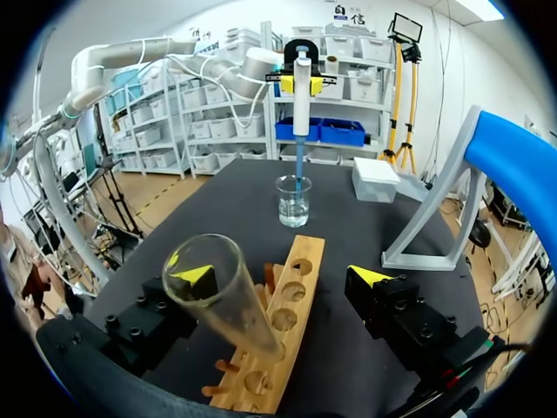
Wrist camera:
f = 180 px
### Tell me the distance from the viewpoint to the spot at (386,70). Give it in m. Leave out the unit.
1.28

### Which is closer to the camera if you compare the spot at (376,61) and the spot at (180,230)?
spot at (180,230)

### How far back from the lens is the spot at (146,144)? Give it in m. Leave out the unit.
2.32

### The spot at (249,112) or the spot at (150,207): which one is nearer the camera?
spot at (150,207)

### Depth to the spot at (250,158), please. Give it in m. Leave out the unit.
1.97

